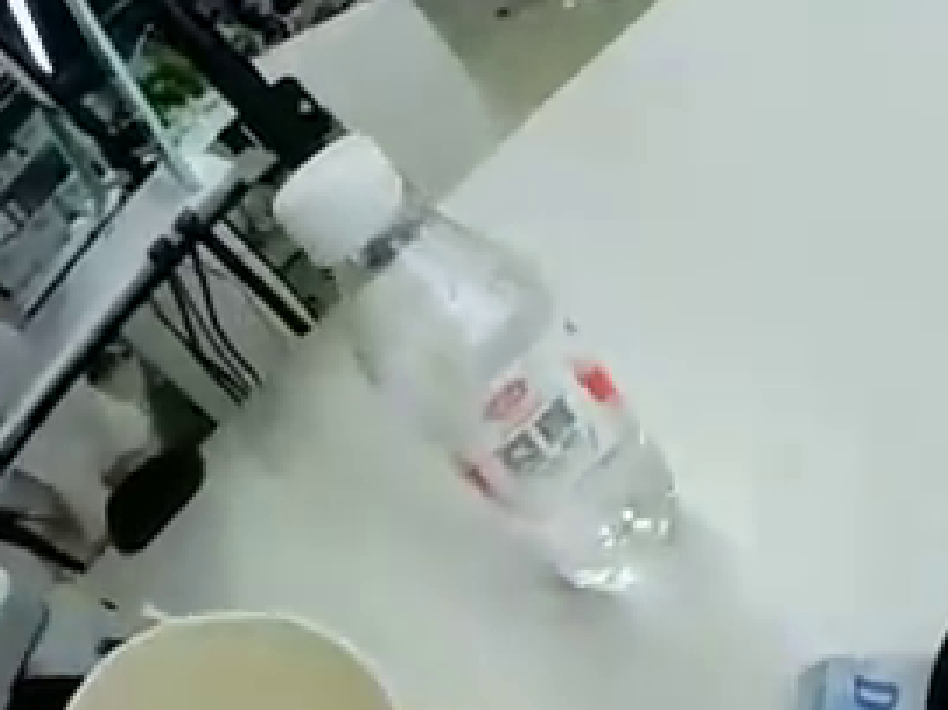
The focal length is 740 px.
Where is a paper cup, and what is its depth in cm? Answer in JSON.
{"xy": [201, 687], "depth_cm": 13.6}
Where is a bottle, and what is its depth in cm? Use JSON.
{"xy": [467, 344], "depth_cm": 19.0}
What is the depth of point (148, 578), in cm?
49.0
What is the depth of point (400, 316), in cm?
18.9
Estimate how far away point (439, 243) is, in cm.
18.7
